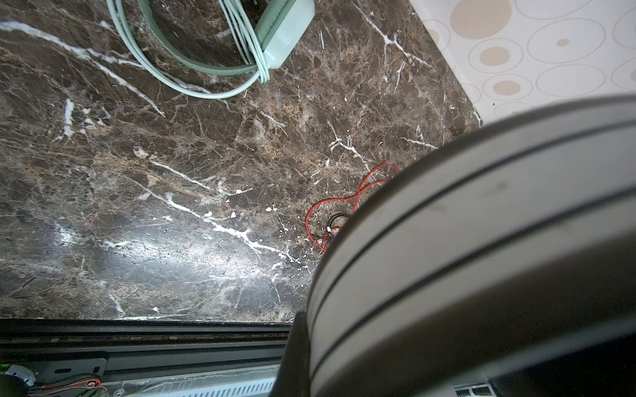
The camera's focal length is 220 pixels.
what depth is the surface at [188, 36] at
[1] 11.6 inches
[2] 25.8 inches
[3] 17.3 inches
[1] 11.6 inches
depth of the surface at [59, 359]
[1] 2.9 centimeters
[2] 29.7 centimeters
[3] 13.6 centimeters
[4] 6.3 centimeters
[2] 29.7 centimeters
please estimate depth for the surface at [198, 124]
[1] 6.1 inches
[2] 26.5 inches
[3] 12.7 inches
[3] 12.7 inches
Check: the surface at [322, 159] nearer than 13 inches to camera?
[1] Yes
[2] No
[2] No
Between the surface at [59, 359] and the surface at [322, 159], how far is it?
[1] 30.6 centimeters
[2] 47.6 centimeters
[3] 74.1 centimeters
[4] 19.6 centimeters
[2] 47.6 centimeters
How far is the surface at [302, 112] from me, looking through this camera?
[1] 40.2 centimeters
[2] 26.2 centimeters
[1] 40.2 centimeters
